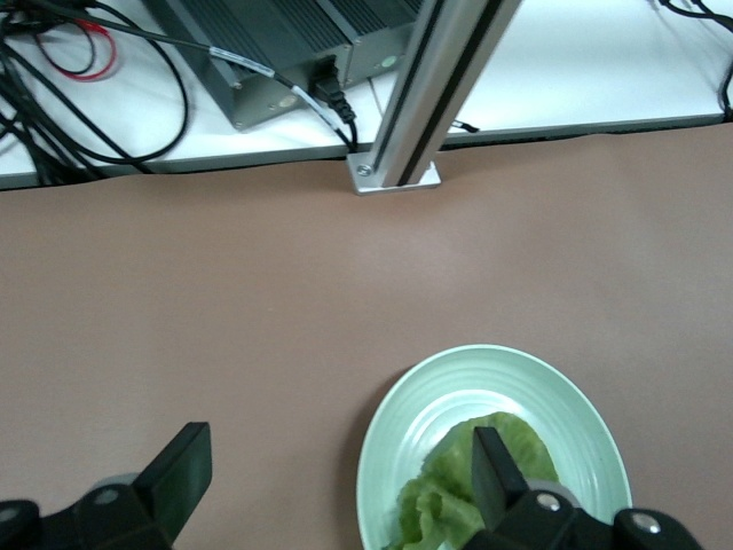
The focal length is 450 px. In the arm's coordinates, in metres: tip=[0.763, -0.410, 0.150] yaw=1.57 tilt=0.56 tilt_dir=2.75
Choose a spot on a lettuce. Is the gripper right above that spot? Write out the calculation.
Lettuce: pixel (452, 481)
Spot straight below the gripper: (305, 464)
Gap right in the picture ≈ 0.098 m
Gap up in the picture ≈ -0.013 m
Picture right, in the arm's axes = (cos(yaw), sin(yaw)) = (cos(1.57), sin(1.57)) = (0.001, 1.000)
Picture up, in the arm's axes = (-sin(yaw), cos(yaw)) = (-1.000, 0.001)
Move = gap right × picture right + gap up × picture up = 0.098 × (0.001, 1.000) + (-0.013) × (-1.000, 0.001) = (0.013, 0.098) m
Target = tip + move = (0.763, -0.410) + (0.013, 0.098) = (0.776, -0.312) m
Distance to move = √(0.013² + 0.098²) = 0.099 m
Lined up (within 0.02 m)? 0.099 ≥ 0.02, so no
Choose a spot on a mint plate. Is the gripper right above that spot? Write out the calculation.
Mint plate: pixel (388, 437)
Spot straight below the gripper: (305, 464)
Gap right in the picture ≈ 0.055 m
Gap up in the picture ≈ 0.016 m
Picture right, in the arm's axes = (cos(yaw), sin(yaw)) = (cos(1.57), sin(1.57)) = (0.001, 1.000)
Picture up, in the arm's axes = (-sin(yaw), cos(yaw)) = (-1.000, 0.001)
Move = gap right × picture right + gap up × picture up = 0.055 × (0.001, 1.000) + 0.016 × (-1.000, 0.001) = (-0.016, 0.055) m
Target = tip + move = (0.763, -0.410) + (-0.016, 0.055) = (0.747, -0.355) m
Distance to move = √((-0.016)² + 0.055²) = 0.057 m
Lined up (within 0.02 m)? 0.057 ≥ 0.02, so no
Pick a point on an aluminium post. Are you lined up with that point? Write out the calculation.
Aluminium post: pixel (430, 92)
Spot straight below the gripper: (305, 464)
Gap right in the picture ≈ 0.062 m
Gap up in the picture ≈ 0.221 m
Picture right, in the arm's axes = (cos(yaw), sin(yaw)) = (cos(1.57), sin(1.57)) = (0.001, 1.000)
Picture up, in the arm's axes = (-sin(yaw), cos(yaw)) = (-1.000, 0.001)
Move = gap right × picture right + gap up × picture up = 0.062 × (0.001, 1.000) + 0.221 × (-1.000, 0.001) = (-0.221, 0.062) m
Target = tip + move = (0.763, -0.410) + (-0.221, 0.062) = (0.542, -0.348) m
Distance to move = √((-0.221)² + 0.062²) = 0.230 m
Lined up (within 0.02 m)? 0.230 ≥ 0.02, so no
